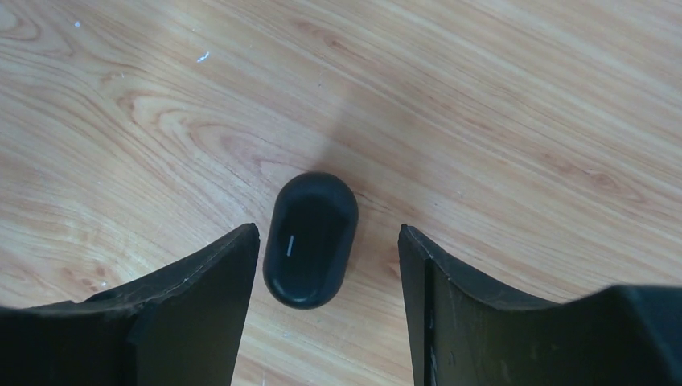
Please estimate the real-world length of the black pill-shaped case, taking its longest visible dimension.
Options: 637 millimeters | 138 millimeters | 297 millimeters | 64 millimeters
64 millimeters
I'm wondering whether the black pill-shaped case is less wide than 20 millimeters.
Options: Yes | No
No
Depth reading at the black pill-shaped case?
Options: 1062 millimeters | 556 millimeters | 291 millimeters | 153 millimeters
153 millimeters
